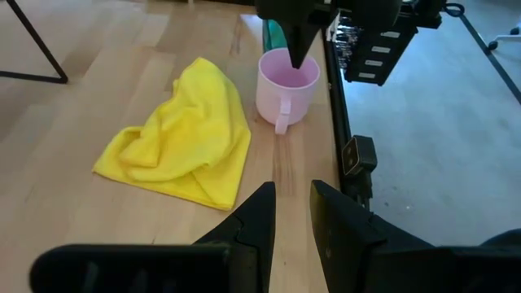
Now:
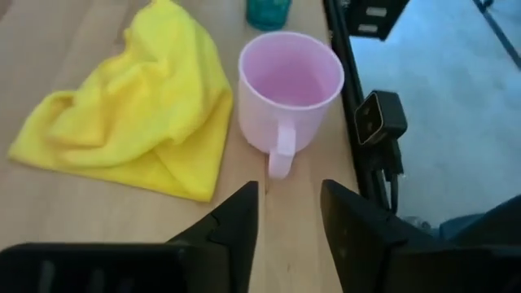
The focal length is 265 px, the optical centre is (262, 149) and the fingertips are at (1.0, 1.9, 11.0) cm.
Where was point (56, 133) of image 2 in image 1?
[126, 156]
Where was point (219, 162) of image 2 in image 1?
[238, 182]
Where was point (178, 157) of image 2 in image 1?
[209, 177]
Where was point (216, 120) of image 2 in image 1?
[238, 153]
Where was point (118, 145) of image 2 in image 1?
[167, 166]
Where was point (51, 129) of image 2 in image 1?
[123, 153]
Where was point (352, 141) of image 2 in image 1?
[340, 171]
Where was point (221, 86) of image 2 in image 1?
[242, 128]
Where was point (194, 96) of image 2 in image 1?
[222, 134]
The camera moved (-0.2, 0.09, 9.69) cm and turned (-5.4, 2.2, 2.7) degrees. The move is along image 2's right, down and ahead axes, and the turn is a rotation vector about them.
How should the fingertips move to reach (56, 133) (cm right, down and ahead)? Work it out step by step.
Same point in image 1: (126, 156)
Lens distortion: small
Corrected for the turn = (126, 156) rotated by (5.4, -2.2, -2.7) degrees = (113, 138)
Parallax in x = 113 - 56 = 57 px
Pixels from centre = 113 - 262 = -149 px
Depth = (focal length × move right - pixels from centre × move ahead) / parallax = (265 × (-0.2) - (-149) × 9.69) / 57 = (-53 - (-1443.81)) / 57 = 1390.81 / 57 = 24.4 cm
Right of the camera ≈ -19.3 cm
Down from the camera ≈ -1.5 cm
From the fingertips = (right, down, depth) - fingertips = (-19.3, -1.5, 24.4) - (1.0, 1.9, 11.0) = (-20.3, -3.4, 13.4) cm
Would closing now pinch that exact spot? no
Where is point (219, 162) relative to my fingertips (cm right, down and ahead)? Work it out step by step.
Same point in image 1: (238, 182)
Lens distortion: small
Corrected for the turn = (238, 182) rotated by (5.4, -2.2, -2.7) degrees = (229, 158)
Parallax in x = 229 - 219 = 10 px
Pixels from centre = 229 - 262 = -33 px
Depth = (focal length × move right - pixels from centre × move ahead) / parallax = (265 × (-0.2) - (-33) × 9.69) / 10 = (-53 - (-319.77)) / 10 = 266.77 / 10 = 26.7 cm
Right of the camera = (x - centre x) × depth / focal length = (219 - 262) × 26.7 / 265 = -4.3 cm
Down from the camera = (y - centre y) × depth / focal length = (162 - 149) × 26.7 / 265 = 1.3 cm
From the fingertips = (right, down, depth) - fingertips = (-4.3, 1.3, 26.7) - (1.0, 1.9, 11.0) = (-5.3, -0.6, 15.7) cm
Would closing now pinch that exact spot? no
